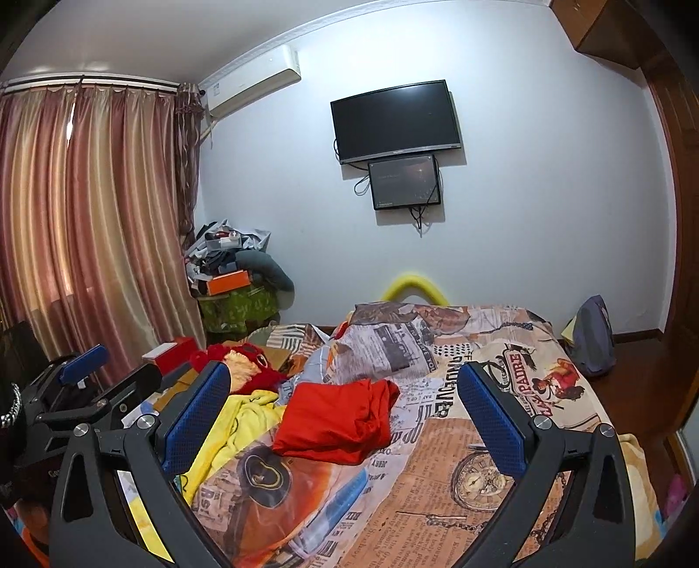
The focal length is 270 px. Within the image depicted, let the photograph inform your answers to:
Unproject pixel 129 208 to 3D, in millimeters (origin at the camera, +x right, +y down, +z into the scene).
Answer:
(-1474, -559, 1396)

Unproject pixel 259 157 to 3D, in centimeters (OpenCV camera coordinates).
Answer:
(-60.5, -98.7, 179.5)

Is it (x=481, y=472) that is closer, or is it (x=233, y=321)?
(x=481, y=472)

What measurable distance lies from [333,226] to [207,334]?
1.23 m

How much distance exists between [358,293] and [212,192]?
1.54 metres

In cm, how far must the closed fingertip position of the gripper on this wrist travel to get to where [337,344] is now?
69.8

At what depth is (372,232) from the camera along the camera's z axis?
1.64 meters

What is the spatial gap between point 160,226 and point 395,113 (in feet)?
5.75

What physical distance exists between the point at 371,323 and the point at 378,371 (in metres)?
0.18

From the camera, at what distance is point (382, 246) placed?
5.375 feet

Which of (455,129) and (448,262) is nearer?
(455,129)

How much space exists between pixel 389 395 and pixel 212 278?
1.38 m

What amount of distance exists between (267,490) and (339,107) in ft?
5.95

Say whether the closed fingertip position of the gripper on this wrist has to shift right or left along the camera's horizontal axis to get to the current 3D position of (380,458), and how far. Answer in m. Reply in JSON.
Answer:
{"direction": "right", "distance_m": 0.076}

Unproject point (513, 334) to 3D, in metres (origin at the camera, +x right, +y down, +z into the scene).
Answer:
(0.531, 0.139, 0.689)

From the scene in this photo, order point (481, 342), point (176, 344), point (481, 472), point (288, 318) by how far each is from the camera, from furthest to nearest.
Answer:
point (288, 318), point (176, 344), point (481, 342), point (481, 472)

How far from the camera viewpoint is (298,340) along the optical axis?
4.049 feet

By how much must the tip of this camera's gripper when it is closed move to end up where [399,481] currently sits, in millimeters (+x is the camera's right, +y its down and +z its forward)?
(98, 281, 223)

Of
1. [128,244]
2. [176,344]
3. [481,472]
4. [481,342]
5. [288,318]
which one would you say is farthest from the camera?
[288,318]

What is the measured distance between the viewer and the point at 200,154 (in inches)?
79.24

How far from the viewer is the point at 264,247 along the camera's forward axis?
1.97 meters

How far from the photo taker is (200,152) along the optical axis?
2.01m

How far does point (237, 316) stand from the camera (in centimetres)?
166.0

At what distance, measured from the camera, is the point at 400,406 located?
583 millimetres

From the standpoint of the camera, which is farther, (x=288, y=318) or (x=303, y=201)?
(x=288, y=318)

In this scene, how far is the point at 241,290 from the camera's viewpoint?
1.68m

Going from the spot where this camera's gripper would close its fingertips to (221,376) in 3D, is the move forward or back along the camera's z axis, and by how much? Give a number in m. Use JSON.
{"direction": "back", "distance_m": 0.022}
